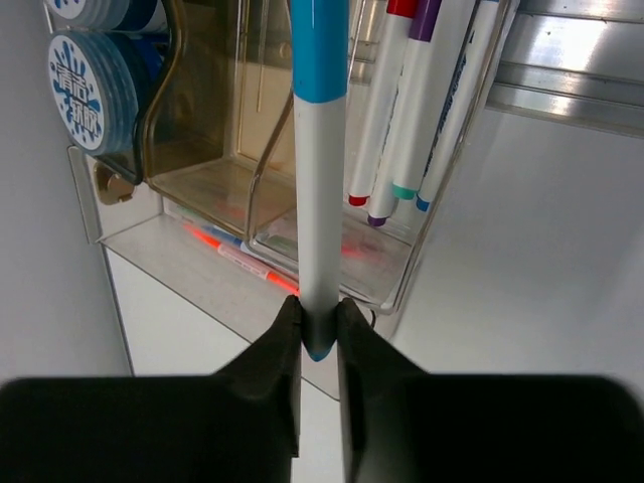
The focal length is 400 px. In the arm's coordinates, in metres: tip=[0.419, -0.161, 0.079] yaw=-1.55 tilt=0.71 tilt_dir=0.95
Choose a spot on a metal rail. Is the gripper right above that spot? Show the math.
Metal rail: at (574, 70)
Spot straight below the gripper: (414, 226)
Error right in the picture ≈ 0.057 m
Error up in the picture ≈ 0.079 m
Picture right, in the arm's axes = (cos(yaw), sin(yaw)) = (cos(-1.55), sin(-1.55)) = (0.021, -1.000)
Picture up, in the arm's axes = (-sin(yaw), cos(yaw)) = (1.000, 0.021)
Move = error right × picture right + error up × picture up = 0.057 × (0.021, -1.000) + 0.079 × (1.000, 0.021) = (0.080, -0.055) m
New position = tip + move = (0.419, -0.161) + (0.080, -0.055) = (0.499, -0.216) m
Length of the move = √(0.080² + (-0.055)²) = 0.097 m
Lined up (within 0.02 m)? 0.097 ≥ 0.02, so no
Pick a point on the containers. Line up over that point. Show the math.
Containers: at (201, 151)
Spot straight below the gripper: (414, 226)
Error right in the picture ≈ -0.134 m
Error up in the picture ≈ 0.029 m
Picture right, in the arm's axes = (cos(yaw), sin(yaw)) = (cos(-1.55), sin(-1.55)) = (0.021, -1.000)
Picture up, in the arm's axes = (-sin(yaw), cos(yaw)) = (1.000, 0.021)
Move = error right × picture right + error up × picture up = -0.134 × (0.021, -1.000) + 0.029 × (1.000, 0.021) = (0.026, 0.135) m
New position = tip + move = (0.419, -0.161) + (0.026, 0.135) = (0.445, -0.026) m
Length of the move = √(0.026² + 0.135²) = 0.137 m
Lined up before moving (within 0.02 m)? 0.137 ≥ 0.02, so no
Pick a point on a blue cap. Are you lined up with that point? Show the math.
Blue cap: at (320, 60)
Spot straight below the gripper: (414, 226)
Error right in the picture ≈ 0.019 m, after correcting for the viewing angle (in raw pixels, the point is left of the landing spot)
Error up in the picture ≈ 0.084 m
Picture right, in the arm's axes = (cos(yaw), sin(yaw)) = (cos(-1.55), sin(-1.55)) = (0.021, -1.000)
Picture up, in the arm's axes = (-sin(yaw), cos(yaw)) = (1.000, 0.021)
Move = error right × picture right + error up × picture up = 0.019 × (0.021, -1.000) + 0.084 × (1.000, 0.021) = (0.084, -0.017) m
New position = tip + move = (0.419, -0.161) + (0.084, -0.017) = (0.503, -0.178) m
Length of the move = √(0.084² + (-0.017)²) = 0.086 m
Lined up (within 0.02 m)? 0.086 ≥ 0.02, so no
